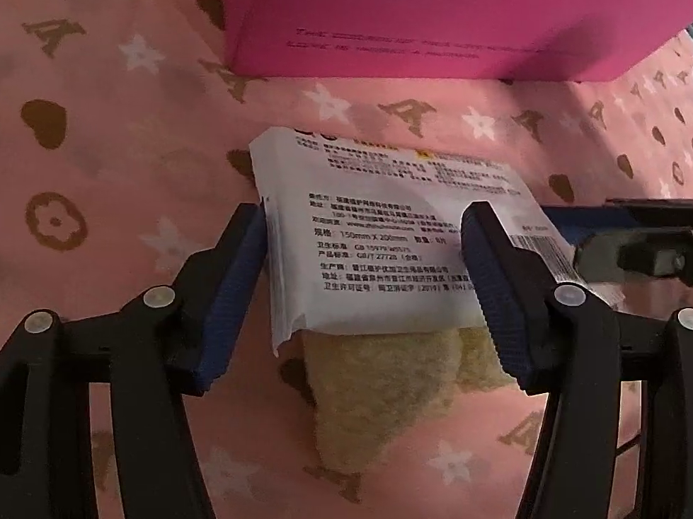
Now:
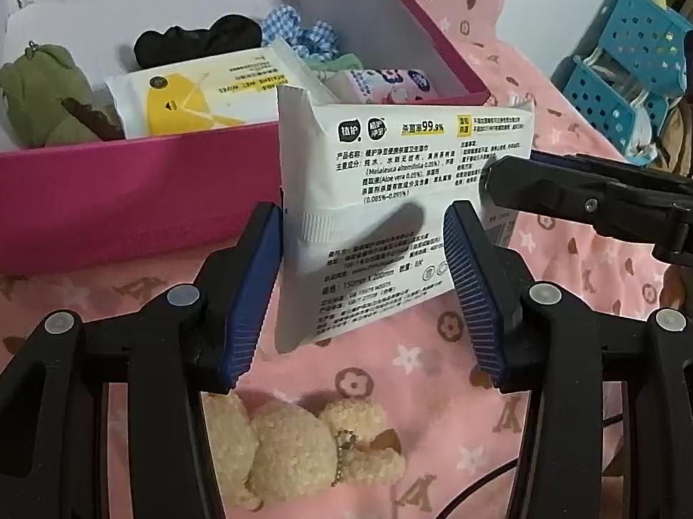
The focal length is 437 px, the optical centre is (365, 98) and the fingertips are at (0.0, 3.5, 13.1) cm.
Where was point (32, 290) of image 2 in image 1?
[275, 93]
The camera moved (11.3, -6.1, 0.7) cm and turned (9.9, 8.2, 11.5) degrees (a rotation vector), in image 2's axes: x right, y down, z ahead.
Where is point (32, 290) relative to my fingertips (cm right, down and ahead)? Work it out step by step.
Match in image 1: (275, 93)
Lens distortion: too large to triangulate
Depth ≈ 15.9 cm
Right of the camera ≈ -17.1 cm
Down from the camera ≈ 9.9 cm
Offset = (right, down, depth) - fingertips = (-17.1, 9.9, 15.9) - (0.0, 3.5, 13.1) = (-17.1, 6.4, 2.8) cm
Would closing now pinch that exact spot? no
